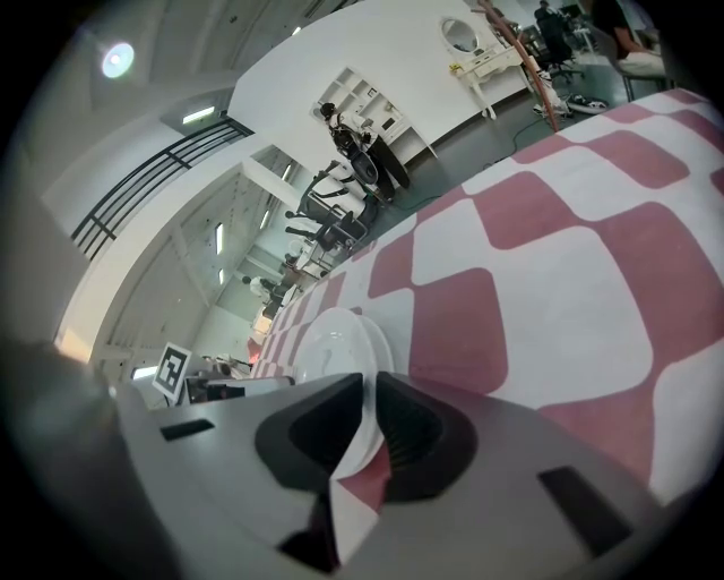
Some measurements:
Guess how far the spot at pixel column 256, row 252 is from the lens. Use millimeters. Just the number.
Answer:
5075
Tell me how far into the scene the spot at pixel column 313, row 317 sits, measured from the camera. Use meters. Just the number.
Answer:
0.301
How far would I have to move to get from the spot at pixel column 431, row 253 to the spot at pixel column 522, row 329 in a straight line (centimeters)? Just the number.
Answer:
10.2
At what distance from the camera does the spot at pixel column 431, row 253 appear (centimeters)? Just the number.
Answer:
15.5
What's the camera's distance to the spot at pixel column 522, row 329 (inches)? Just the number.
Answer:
2.8
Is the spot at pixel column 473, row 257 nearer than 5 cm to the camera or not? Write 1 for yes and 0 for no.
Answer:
0
